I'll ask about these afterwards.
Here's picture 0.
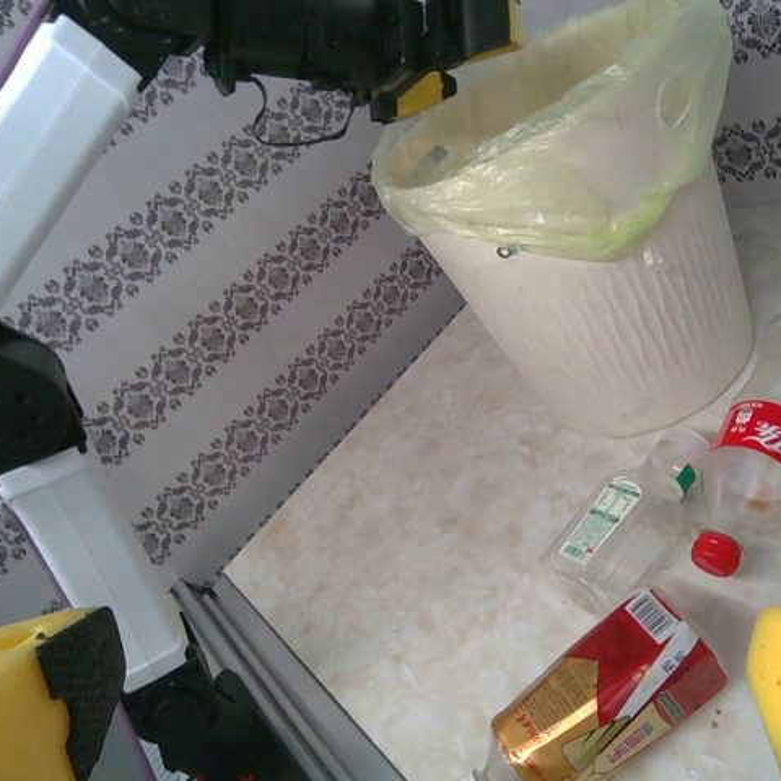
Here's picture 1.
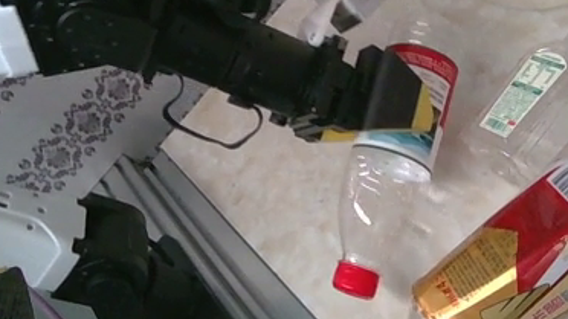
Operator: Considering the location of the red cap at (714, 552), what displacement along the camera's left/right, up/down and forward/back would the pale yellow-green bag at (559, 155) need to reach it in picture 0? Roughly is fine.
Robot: 108 mm right, 258 mm down and 18 mm forward
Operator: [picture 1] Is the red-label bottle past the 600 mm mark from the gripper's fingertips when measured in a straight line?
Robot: nope
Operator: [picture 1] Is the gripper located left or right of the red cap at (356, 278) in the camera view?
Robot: left
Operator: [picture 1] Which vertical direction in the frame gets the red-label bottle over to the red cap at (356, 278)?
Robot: down
